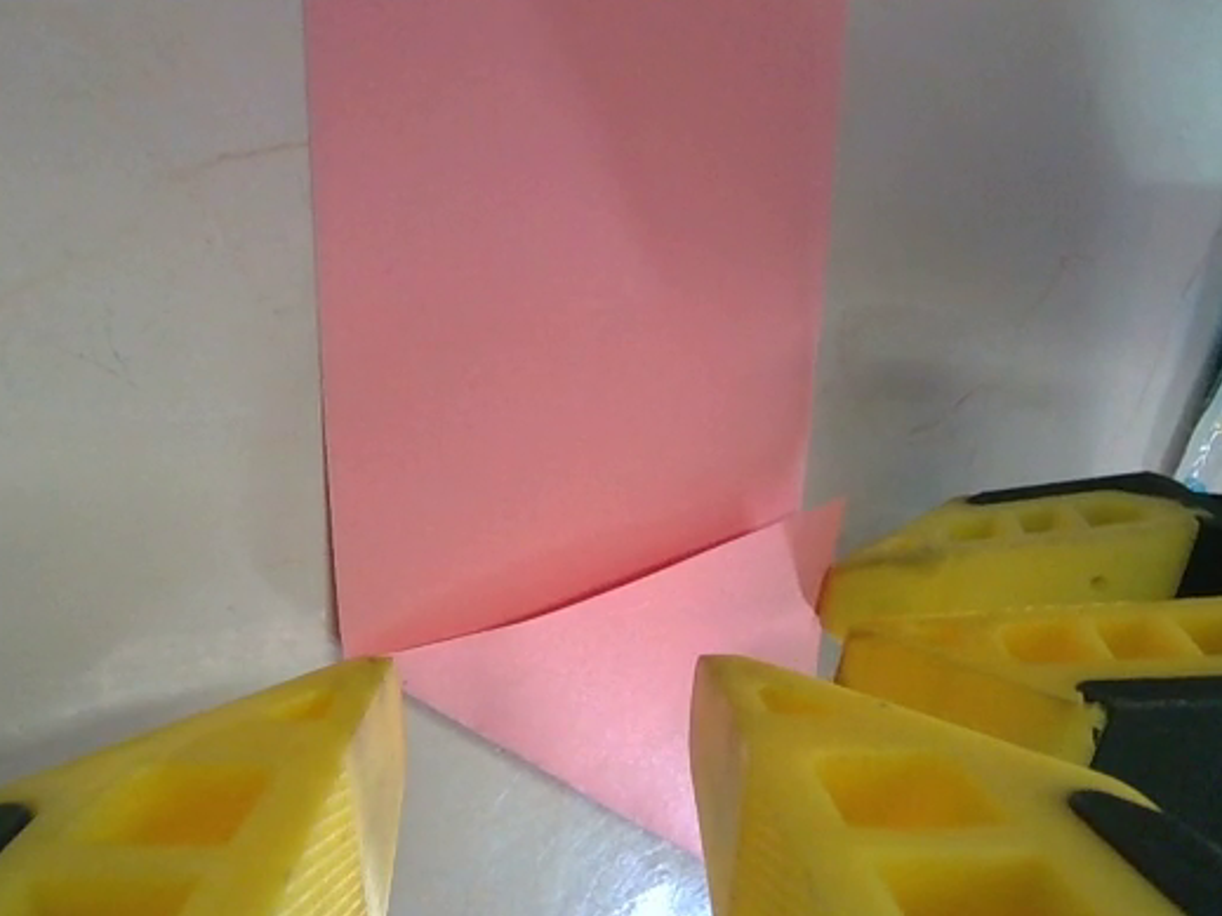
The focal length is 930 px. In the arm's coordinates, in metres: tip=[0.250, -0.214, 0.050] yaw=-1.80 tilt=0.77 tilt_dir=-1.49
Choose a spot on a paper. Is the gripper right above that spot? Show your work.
Paper: pixel (573, 43)
Going straight down, the gripper lands at: (363, 587)
Offset right in the picture ≈ 0.037 m
Offset up in the picture ≈ 0.067 m
Picture right, in the arm's axes = (cos(yaw), sin(yaw)) = (cos(-1.80), sin(-1.80)) = (-0.227, -0.974)
Picture up, in the arm's axes = (-sin(yaw), cos(yaw)) = (0.974, -0.227)
Move = offset right × picture right + offset up × picture up = 0.037 × (-0.227, -0.974) + 0.067 × (0.974, -0.227) = (0.057, -0.051) m
Target = tip + move = (0.250, -0.214) + (0.057, -0.051) = (0.307, -0.265) m
Distance to move = √(0.057² + (-0.051)²) = 0.076 m
Lined up (within 0.02 m)? 0.076 ≥ 0.02, so no
